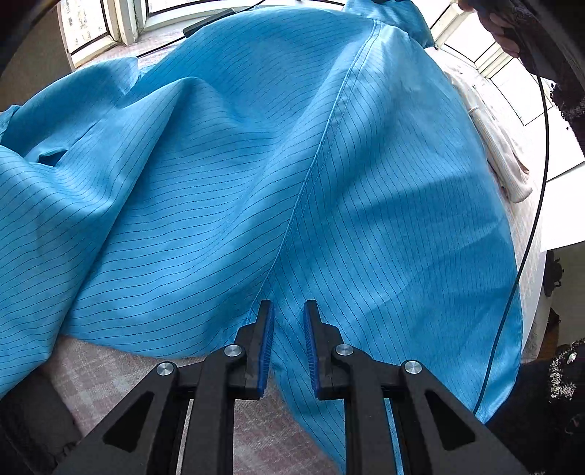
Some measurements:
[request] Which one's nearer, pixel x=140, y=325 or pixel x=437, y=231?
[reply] Going with pixel x=140, y=325.
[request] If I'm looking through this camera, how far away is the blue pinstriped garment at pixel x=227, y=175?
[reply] About 13.9 cm.
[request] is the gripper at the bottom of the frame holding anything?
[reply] Nothing clearly held between its fingers
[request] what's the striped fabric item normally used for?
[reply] It looks like a piece of clothing, so it would normally be worn.
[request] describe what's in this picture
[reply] A wrist-camera view of a black two-fingered gripper over a rumpled blue pinstriped cloth on a greyish surface, with part of another dark robot arm at the upper right.
